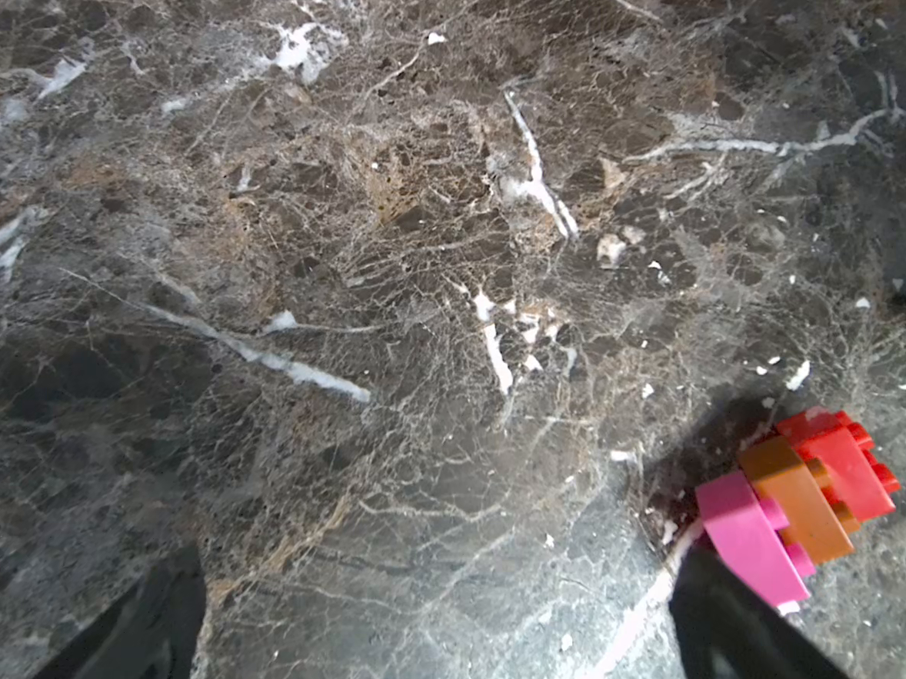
**Is it the red brick @ [836, 466] or the pink brick @ [741, 537] that's closer to the gripper fingers?**
the pink brick

**distance gripper fingertips→the orange brick @ [797, 505]? Round it. Write numbers in words.**
sixteen centimetres

